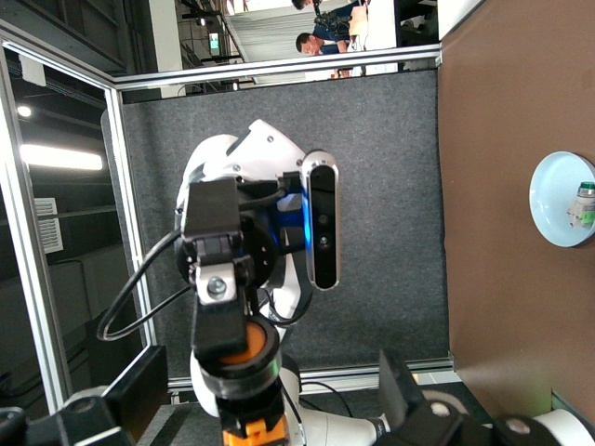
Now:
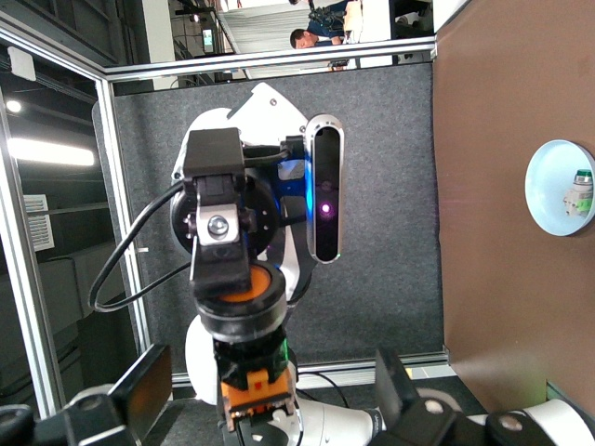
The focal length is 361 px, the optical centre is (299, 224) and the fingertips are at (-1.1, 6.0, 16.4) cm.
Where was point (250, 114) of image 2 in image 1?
[249, 151]
